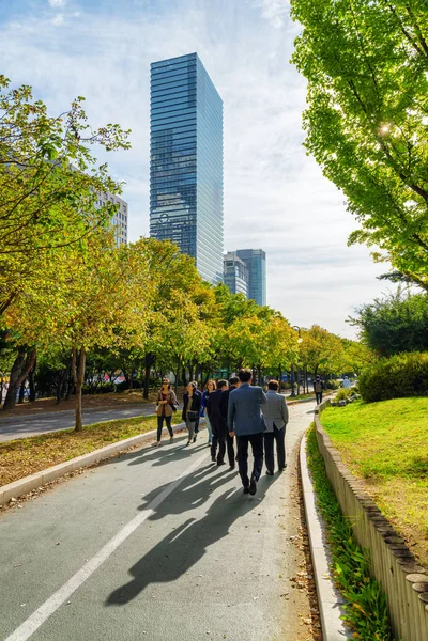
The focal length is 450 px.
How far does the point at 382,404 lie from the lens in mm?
16953

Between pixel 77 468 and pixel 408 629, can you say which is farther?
pixel 77 468

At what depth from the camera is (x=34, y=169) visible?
302 inches

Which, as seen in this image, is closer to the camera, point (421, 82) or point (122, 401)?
point (421, 82)

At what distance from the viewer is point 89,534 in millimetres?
5297

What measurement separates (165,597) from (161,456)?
7031 millimetres

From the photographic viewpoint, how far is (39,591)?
3.88 m

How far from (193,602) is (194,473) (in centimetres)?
501

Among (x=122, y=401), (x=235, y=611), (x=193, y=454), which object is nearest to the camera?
(x=235, y=611)

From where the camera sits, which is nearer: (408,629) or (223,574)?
(408,629)

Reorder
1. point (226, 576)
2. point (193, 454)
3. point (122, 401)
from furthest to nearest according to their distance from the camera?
1. point (122, 401)
2. point (193, 454)
3. point (226, 576)

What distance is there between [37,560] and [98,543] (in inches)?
26.7

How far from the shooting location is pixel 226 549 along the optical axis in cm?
482

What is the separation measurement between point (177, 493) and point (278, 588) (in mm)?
3429

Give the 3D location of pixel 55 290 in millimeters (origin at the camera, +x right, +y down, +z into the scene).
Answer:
(-3449, -662, 9664)

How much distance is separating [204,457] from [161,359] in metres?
26.7

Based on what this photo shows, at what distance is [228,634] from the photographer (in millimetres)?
3232

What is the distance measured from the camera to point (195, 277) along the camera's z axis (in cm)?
3725

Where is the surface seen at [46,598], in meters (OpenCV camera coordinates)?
(-1.41, 2.35, 3.75)

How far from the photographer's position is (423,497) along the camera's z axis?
5.71m

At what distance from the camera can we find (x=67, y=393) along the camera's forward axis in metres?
35.2

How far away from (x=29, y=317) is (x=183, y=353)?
14.1 metres

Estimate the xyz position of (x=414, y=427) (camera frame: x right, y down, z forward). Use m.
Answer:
(4.97, 2.67, 11.04)
